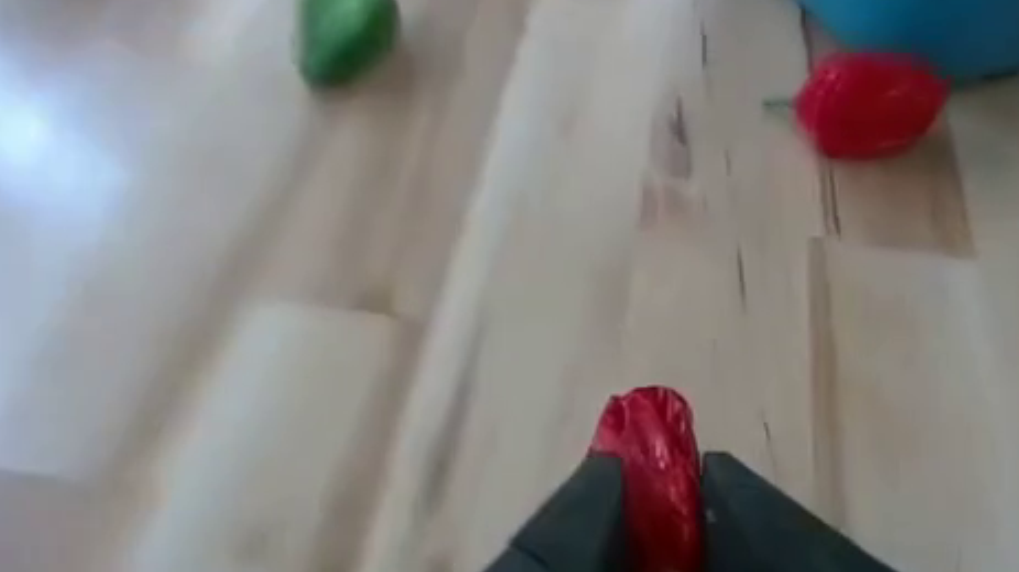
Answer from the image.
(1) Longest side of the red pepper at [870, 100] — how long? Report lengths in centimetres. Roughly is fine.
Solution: 4 cm
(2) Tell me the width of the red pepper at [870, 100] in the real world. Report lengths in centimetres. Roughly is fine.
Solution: 3 cm
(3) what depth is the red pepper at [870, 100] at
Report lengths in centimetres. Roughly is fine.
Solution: 19 cm
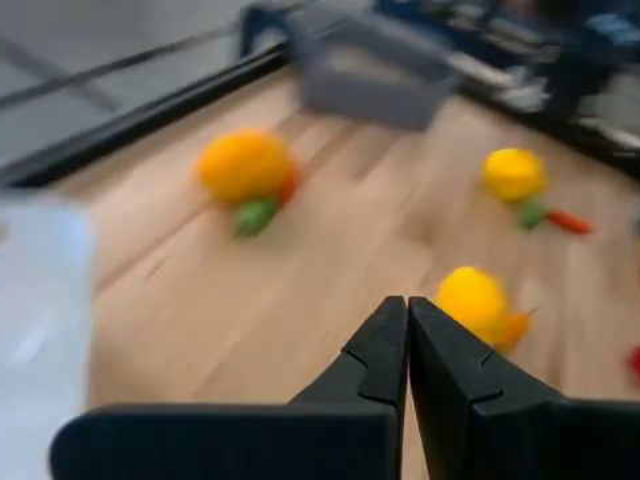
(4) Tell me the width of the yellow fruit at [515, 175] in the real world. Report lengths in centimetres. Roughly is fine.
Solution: 7 cm
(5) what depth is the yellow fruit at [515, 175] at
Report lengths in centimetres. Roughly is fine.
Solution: 47 cm
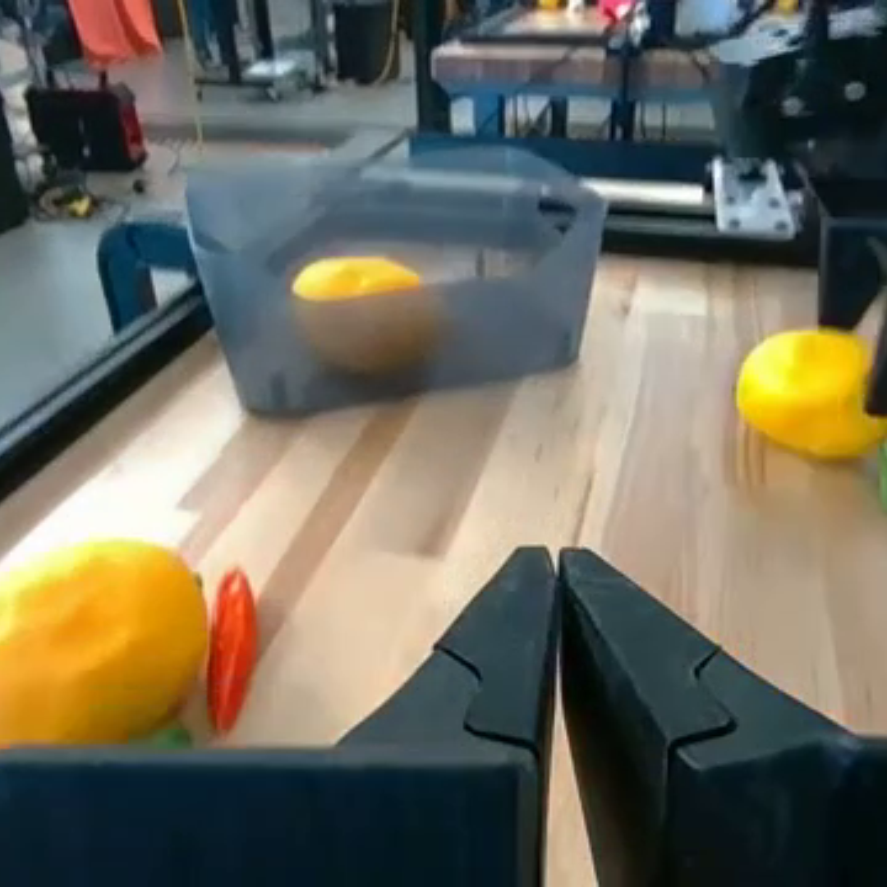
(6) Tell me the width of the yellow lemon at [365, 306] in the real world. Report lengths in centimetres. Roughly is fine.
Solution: 7 cm
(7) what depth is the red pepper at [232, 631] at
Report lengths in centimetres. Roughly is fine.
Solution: 25 cm
